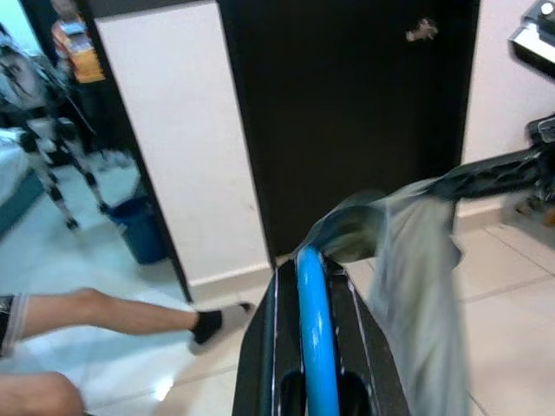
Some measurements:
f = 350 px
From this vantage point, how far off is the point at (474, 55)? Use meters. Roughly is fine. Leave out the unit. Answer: 1.10
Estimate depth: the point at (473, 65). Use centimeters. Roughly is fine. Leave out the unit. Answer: 111
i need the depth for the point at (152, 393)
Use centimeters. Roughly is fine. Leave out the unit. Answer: 100
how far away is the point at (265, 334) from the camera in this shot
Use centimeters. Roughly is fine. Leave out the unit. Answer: 8
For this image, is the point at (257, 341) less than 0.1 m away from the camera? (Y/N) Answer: Y
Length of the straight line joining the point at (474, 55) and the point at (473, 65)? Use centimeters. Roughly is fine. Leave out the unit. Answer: 3
